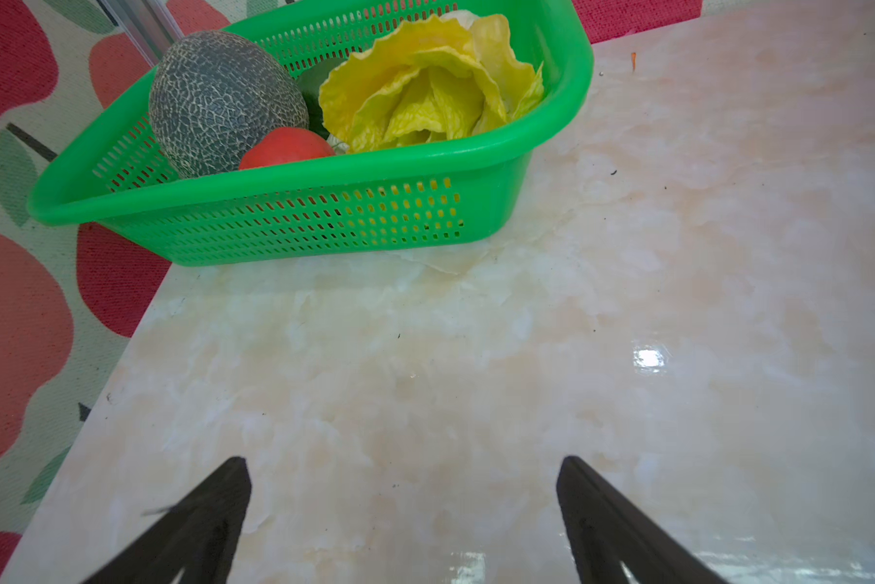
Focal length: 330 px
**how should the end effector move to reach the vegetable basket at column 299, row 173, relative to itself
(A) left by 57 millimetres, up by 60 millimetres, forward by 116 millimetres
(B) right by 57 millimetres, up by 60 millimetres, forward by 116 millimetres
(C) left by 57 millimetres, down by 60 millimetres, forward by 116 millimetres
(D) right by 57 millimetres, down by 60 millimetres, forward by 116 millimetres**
A

